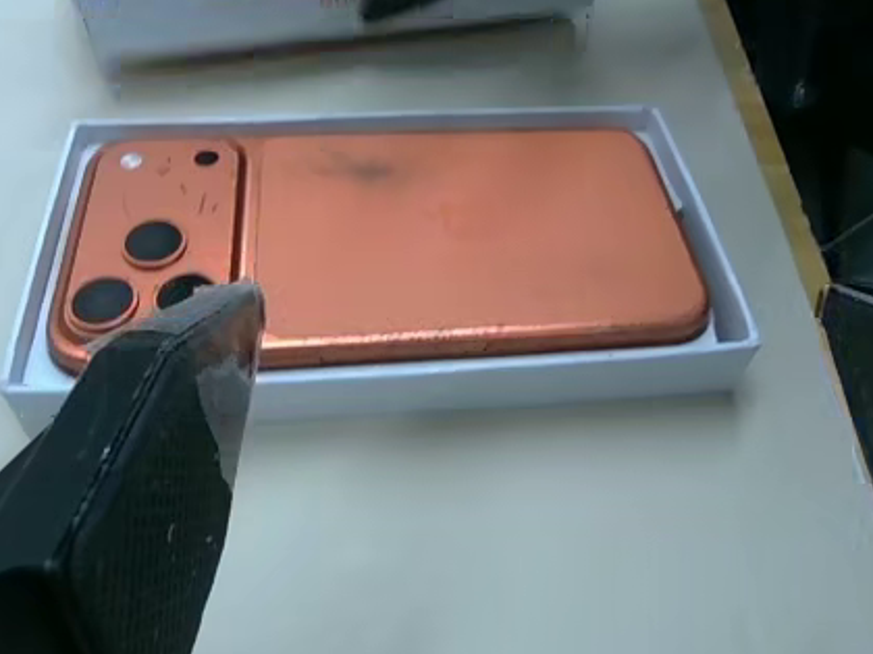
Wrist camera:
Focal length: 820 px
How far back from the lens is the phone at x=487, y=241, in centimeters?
21.7 cm or so.
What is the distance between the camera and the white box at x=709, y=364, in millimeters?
It's about 201 mm away.
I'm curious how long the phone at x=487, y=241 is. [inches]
close to 6.3 in
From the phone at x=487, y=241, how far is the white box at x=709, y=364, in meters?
Straight line: 0.064 m.
